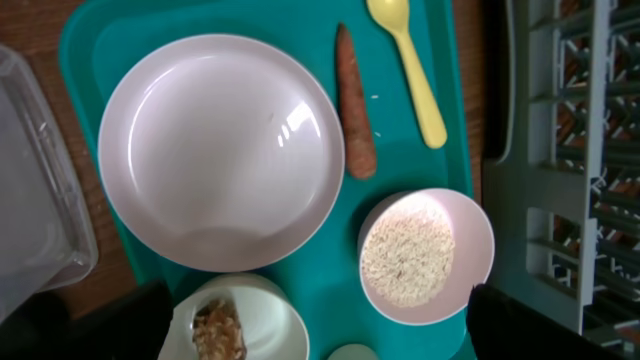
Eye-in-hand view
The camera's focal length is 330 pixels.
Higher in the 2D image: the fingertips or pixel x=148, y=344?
the fingertips
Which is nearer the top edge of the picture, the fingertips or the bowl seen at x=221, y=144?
the bowl seen at x=221, y=144
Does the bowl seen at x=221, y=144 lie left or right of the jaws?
left
